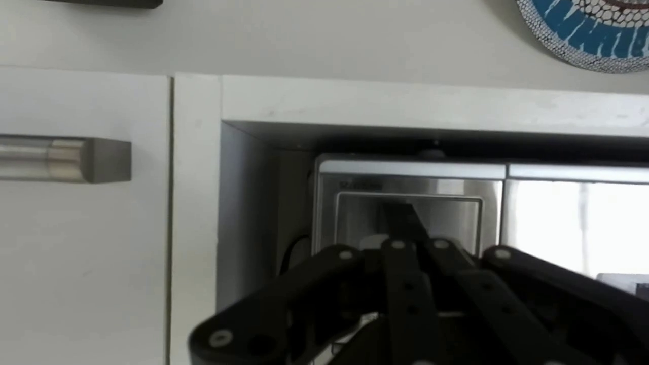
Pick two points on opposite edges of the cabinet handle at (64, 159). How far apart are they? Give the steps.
Real size ~ 1.5 cm
Edges: (64, 181), (66, 137)
Size in pixels = sqrt((66 - 64)**2 + (181 - 137)**2) = 44 px
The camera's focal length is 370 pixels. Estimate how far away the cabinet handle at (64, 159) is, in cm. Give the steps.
Distance = focal length * real size / size in pixels = 370 * 1.5 / 44 = 12.6 cm
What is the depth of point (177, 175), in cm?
15.6
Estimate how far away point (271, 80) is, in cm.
15.2
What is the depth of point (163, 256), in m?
0.159
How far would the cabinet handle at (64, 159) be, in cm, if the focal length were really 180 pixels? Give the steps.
Distance = focal length * real size / size in pixels = 180 * 1.5 / 44 = 6.1 cm
